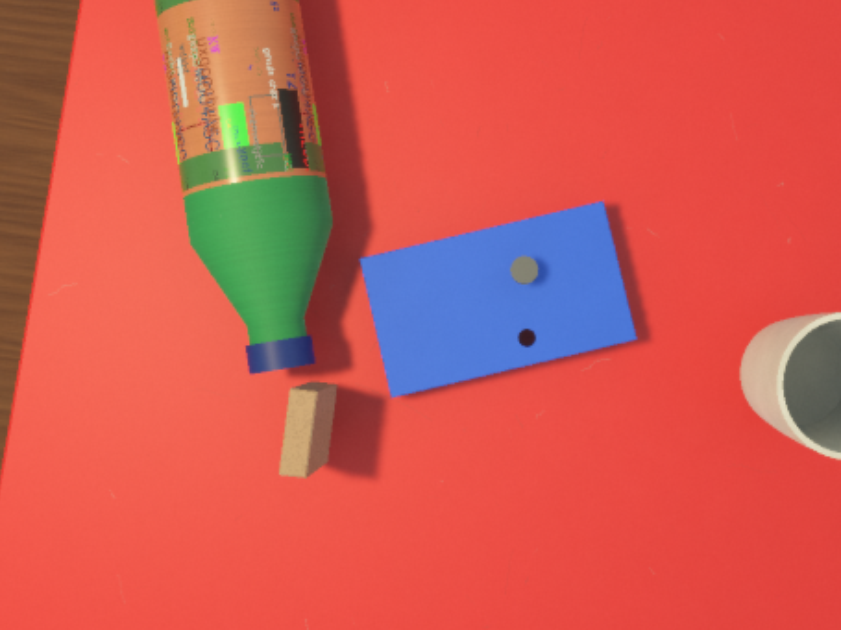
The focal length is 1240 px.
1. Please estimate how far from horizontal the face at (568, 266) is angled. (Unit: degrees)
0
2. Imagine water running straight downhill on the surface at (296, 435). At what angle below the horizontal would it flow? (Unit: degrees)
1
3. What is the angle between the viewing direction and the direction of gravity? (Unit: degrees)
5
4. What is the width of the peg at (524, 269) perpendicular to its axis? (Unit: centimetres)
1.3
